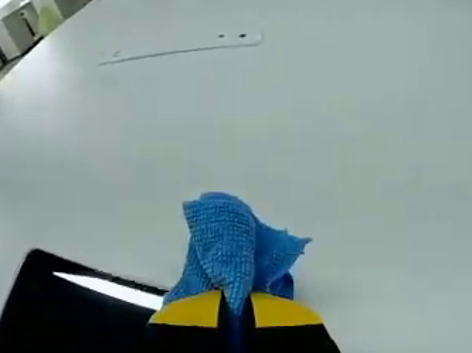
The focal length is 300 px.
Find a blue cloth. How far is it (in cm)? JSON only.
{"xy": [238, 255], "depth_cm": 10.8}
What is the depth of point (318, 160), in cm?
24.7
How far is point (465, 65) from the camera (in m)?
0.28
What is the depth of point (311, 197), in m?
0.23
